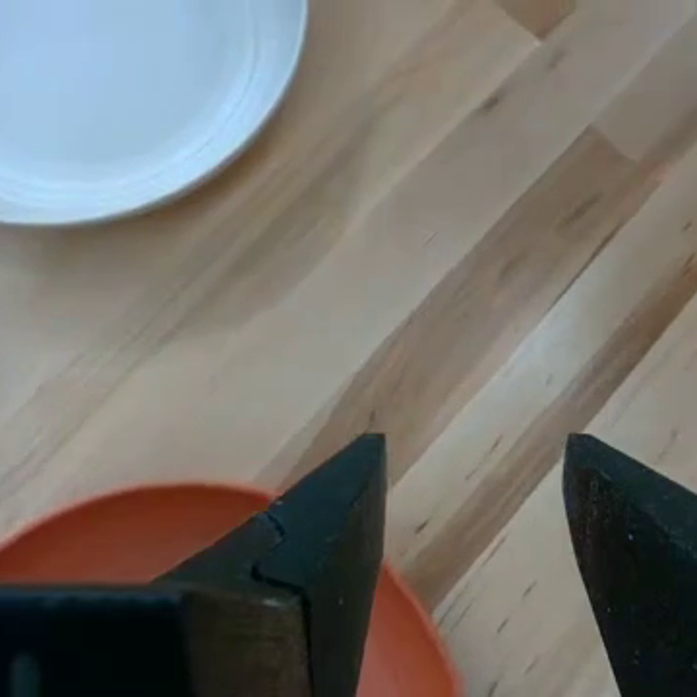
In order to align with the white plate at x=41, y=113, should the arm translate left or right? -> Left
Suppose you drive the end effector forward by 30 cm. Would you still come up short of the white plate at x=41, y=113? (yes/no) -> No
